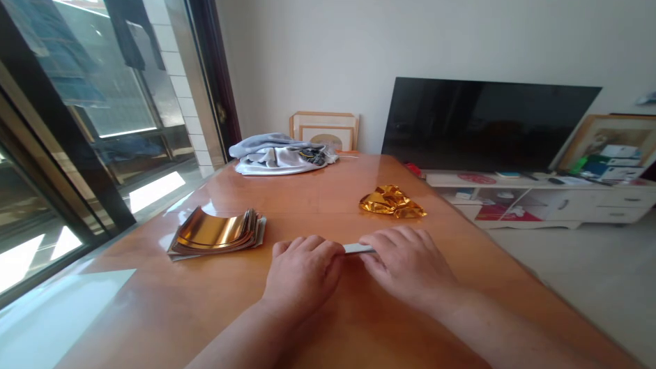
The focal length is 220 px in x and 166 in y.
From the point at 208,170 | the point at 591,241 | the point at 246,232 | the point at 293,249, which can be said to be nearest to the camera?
the point at 293,249

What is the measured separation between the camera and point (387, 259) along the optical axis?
0.27 meters

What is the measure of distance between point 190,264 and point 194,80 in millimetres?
1272

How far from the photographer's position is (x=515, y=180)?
5.176 ft

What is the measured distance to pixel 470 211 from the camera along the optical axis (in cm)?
155.3

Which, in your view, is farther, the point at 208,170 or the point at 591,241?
the point at 591,241

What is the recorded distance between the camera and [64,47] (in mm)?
1366

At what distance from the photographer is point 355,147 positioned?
164.8 cm

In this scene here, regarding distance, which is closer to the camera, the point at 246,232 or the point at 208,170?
the point at 246,232

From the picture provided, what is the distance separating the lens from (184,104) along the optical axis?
4.390ft

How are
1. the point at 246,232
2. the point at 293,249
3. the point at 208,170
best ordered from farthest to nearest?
1. the point at 208,170
2. the point at 246,232
3. the point at 293,249

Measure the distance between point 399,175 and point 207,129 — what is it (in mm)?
1203

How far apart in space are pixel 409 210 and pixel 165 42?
4.996 feet

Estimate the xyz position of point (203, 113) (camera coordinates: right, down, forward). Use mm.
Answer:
(-715, -540, 1323)

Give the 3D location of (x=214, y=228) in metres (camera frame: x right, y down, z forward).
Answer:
(-0.223, 0.117, 0.448)

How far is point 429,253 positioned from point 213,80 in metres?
1.45

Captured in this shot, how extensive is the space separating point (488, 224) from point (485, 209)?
0.552 feet

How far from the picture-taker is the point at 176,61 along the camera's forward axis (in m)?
1.17

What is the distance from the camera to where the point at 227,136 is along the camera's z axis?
140.0cm

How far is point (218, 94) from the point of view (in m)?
1.26

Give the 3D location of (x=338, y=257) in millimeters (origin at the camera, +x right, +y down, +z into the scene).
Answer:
(16, 140, 317)

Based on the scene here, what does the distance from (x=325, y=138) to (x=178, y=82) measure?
3.003 ft

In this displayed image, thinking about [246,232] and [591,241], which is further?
[591,241]
